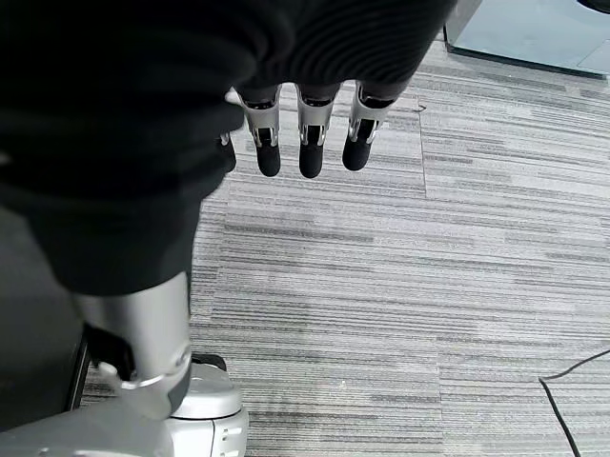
Operator: Estimate depth: the surface at x=328, y=107. Give it in centimetres. Reply in plain English.
Robot: 15.7 centimetres or so.
Operator: I need to know which of the surface at x=145, y=411 and the surface at x=426, y=242 is farther from the camera. Reply in plain English.
Robot: It's the surface at x=426, y=242.
Operator: Guess how far the surface at x=502, y=310 is from the lens. Give it in centimetres. Reply in plain English.
Robot: That's 63.4 centimetres.
Operator: Relative to the surface at x=302, y=168, how far back does the surface at x=576, y=307 sit, in centimetres? Reply in plain English.
Robot: About 45.1 centimetres further away.
Operator: Give me the direct distance from the surface at x=145, y=411 to the surface at x=523, y=180. Give it in centimetres. Reply in plain English.
Robot: Approximately 91.5 centimetres.
Operator: what is distance of the surface at x=523, y=180 to the camera
Give it in centimetres. Reply in plain English.
Robot: The surface at x=523, y=180 sits about 73.7 centimetres away.
